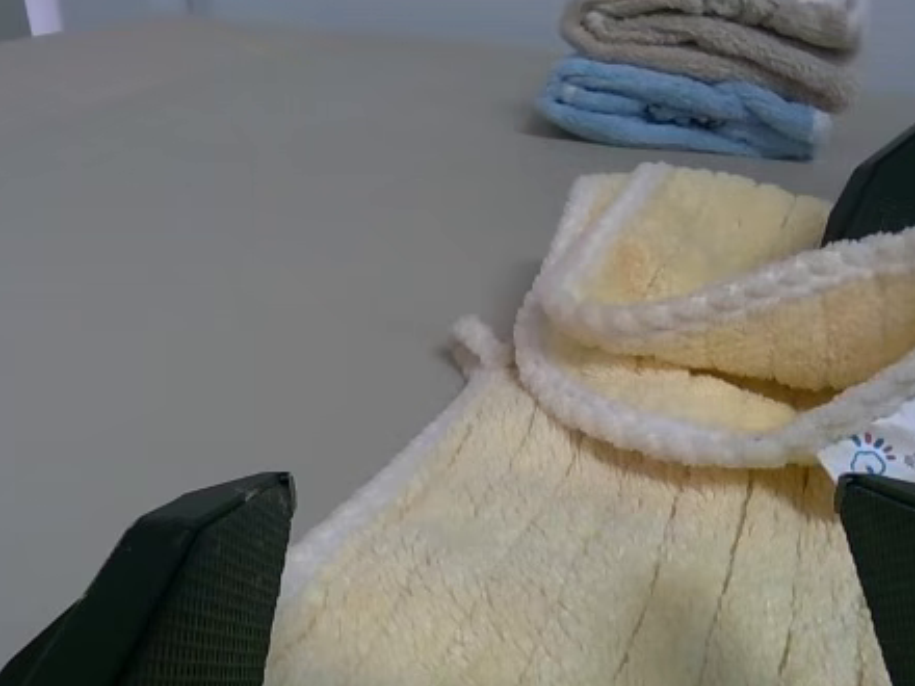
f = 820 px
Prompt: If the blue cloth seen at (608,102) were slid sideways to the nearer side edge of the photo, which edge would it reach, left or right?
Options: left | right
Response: right

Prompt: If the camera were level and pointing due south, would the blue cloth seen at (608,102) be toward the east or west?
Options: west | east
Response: west

